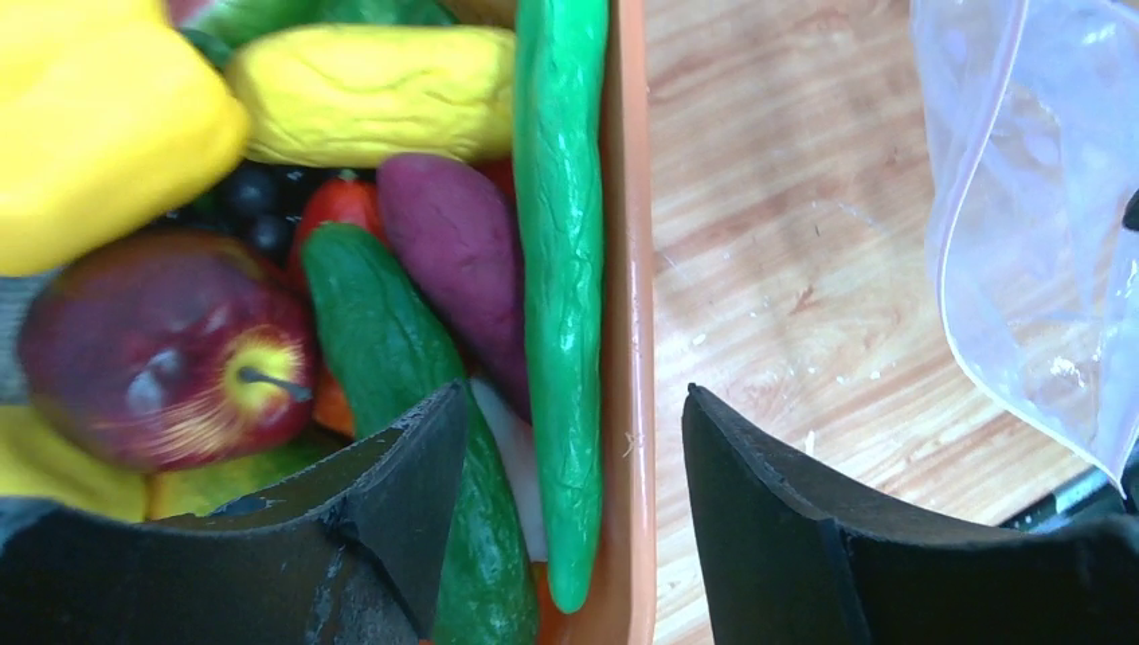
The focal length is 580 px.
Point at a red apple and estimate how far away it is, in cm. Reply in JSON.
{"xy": [168, 341], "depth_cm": 15.2}
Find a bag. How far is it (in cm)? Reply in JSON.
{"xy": [1049, 40], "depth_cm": 38.2}
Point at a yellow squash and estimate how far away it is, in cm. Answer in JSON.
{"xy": [361, 93], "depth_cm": 18.6}
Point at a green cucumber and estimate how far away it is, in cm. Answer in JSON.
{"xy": [392, 362], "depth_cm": 18.0}
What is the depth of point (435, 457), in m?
0.111
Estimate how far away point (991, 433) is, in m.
0.399
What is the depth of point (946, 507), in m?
0.393
